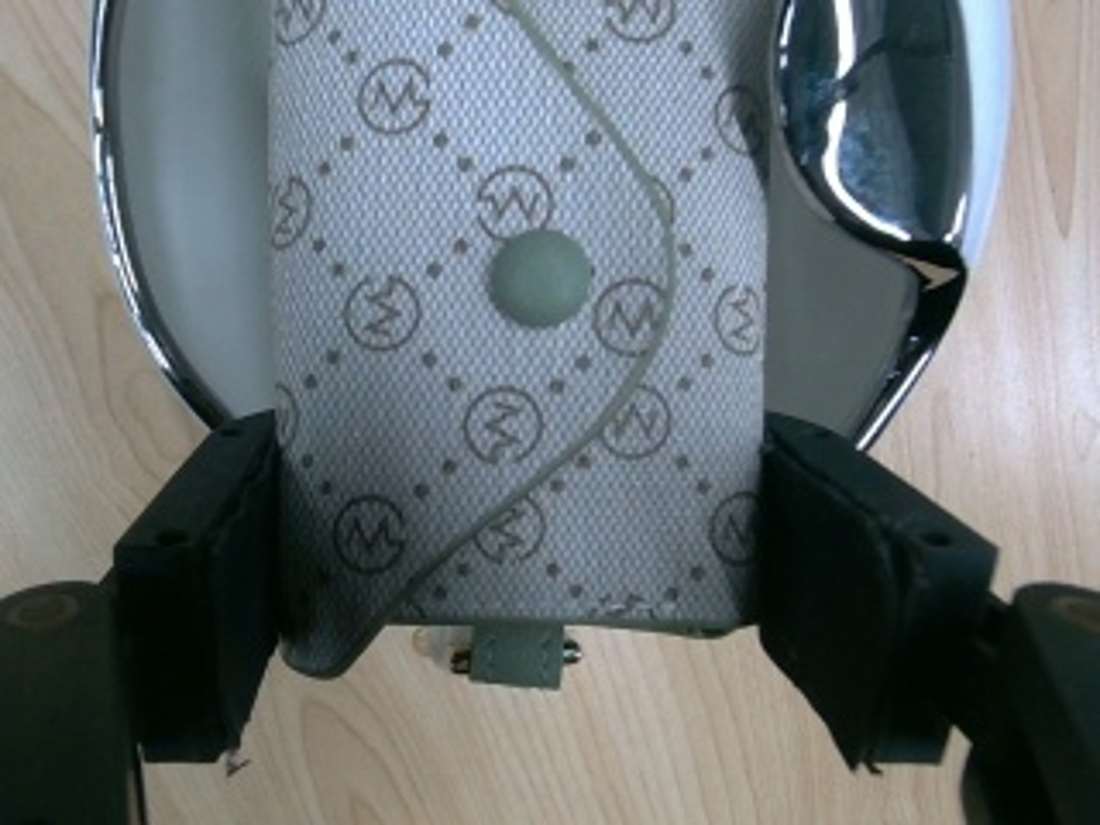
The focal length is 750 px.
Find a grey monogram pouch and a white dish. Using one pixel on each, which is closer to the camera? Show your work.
Grey monogram pouch: pixel (517, 311), depth: about 8.0 cm
White dish: pixel (128, 259), depth: about 11.3 cm
Compare the depths: 8.0 < 11.3
Answer: grey monogram pouch
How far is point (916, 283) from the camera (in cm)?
9.5
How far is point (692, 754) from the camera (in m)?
0.256
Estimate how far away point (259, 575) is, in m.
0.080
